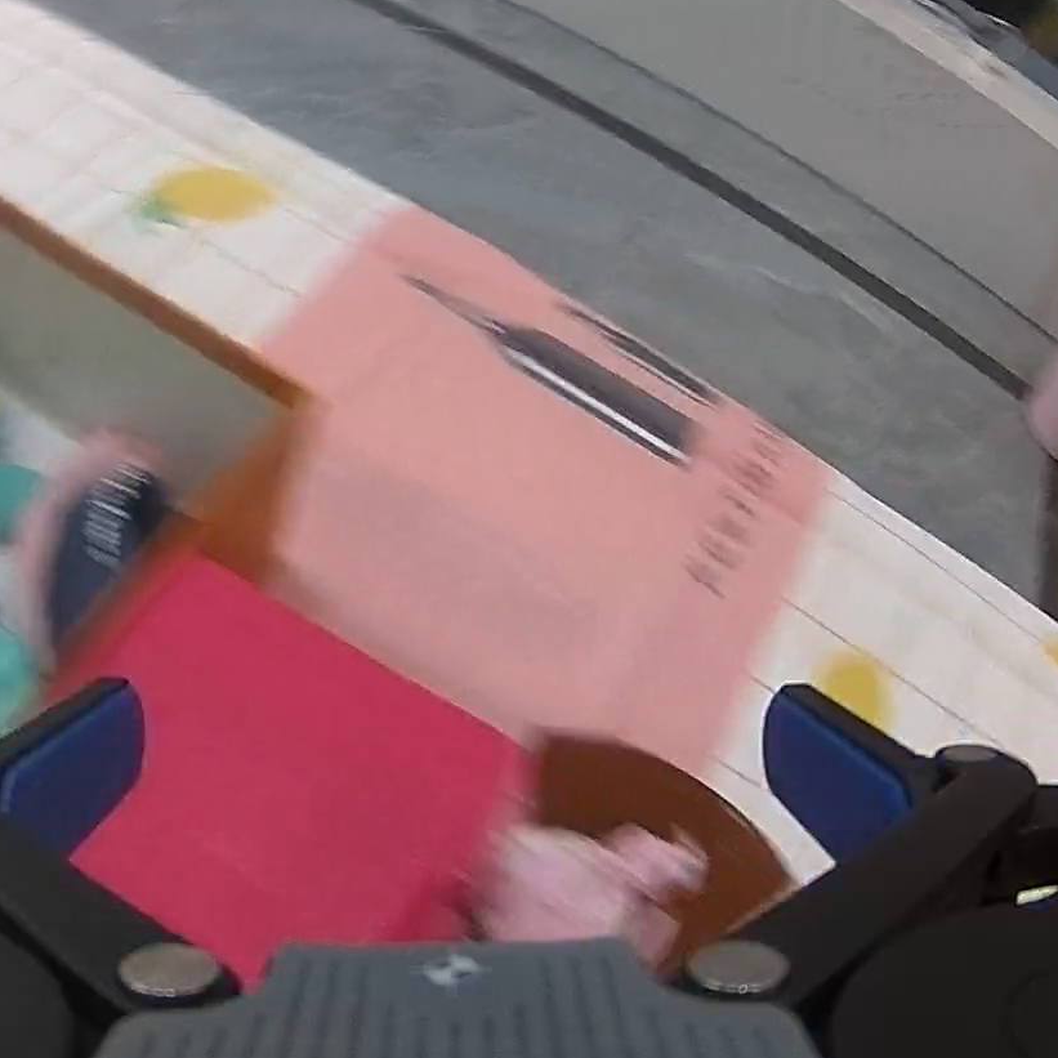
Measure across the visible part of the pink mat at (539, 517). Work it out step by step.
Actual size ≈ 27.8 cm
Edges: (263, 346), (757, 653)
Size in the image = √((757 - 263)² + (653 - 346)²) = 582 px
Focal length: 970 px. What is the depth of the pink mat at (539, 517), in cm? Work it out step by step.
Depth = focal length × actual size / size in the image = 970 × 27.8 / 582 = 46.3 cm
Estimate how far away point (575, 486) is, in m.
0.462
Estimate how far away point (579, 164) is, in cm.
134.3
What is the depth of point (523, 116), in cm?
137.5
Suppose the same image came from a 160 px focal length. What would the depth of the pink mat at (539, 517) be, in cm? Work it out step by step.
Depth = focal length × actual size / size in the image = 160 × 27.8 / 582 = 7.6 cm
